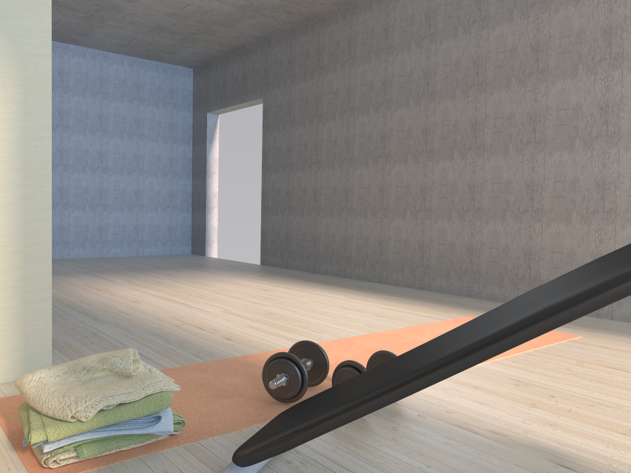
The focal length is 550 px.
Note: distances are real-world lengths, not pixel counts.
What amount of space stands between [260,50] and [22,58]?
4983 mm

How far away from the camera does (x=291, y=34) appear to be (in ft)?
20.5

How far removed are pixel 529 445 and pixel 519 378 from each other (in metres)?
0.69

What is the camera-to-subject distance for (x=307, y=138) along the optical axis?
603 centimetres

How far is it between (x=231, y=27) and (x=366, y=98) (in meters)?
2.05

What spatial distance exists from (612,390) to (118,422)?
1.80 metres

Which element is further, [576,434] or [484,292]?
[484,292]

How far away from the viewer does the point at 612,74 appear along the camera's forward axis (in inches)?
140

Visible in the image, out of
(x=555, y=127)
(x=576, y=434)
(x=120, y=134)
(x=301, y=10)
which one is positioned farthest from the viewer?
(x=120, y=134)

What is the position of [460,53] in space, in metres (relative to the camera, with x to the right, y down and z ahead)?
(1.18, -1.50, 4.46)

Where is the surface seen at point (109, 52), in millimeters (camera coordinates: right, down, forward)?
(-2774, -2476, 7355)

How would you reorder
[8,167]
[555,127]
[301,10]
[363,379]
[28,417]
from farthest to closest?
[301,10], [555,127], [8,167], [28,417], [363,379]

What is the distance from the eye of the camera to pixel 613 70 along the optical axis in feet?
11.6

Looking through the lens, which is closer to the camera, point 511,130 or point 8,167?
point 8,167

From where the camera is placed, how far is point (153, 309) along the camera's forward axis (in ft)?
11.9

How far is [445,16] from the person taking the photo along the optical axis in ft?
15.0

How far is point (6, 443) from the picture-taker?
1527 mm

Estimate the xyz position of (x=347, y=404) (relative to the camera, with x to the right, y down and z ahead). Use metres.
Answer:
(0.06, 0.34, 1.11)

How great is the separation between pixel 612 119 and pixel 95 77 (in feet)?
20.5

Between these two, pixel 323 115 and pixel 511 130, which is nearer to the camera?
pixel 511 130

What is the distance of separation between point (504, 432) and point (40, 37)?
215 cm

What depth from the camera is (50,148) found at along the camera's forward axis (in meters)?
2.12

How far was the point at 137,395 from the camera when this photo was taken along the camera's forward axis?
1.50 m
